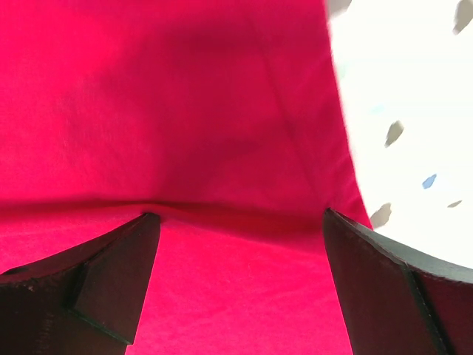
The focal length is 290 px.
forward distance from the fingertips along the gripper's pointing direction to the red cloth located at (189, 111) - 0.017 m.
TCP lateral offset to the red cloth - 0.020 m to the left.
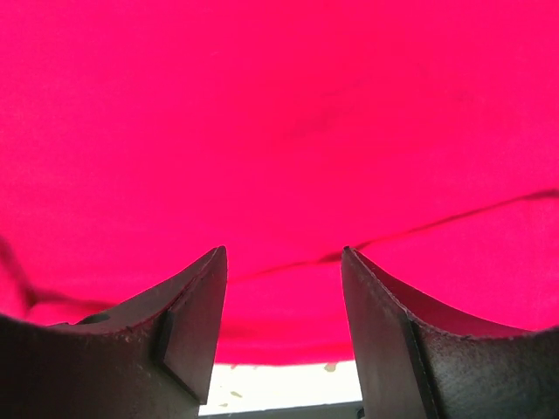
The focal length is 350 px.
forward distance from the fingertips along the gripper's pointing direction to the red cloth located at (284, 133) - 0.068 m.
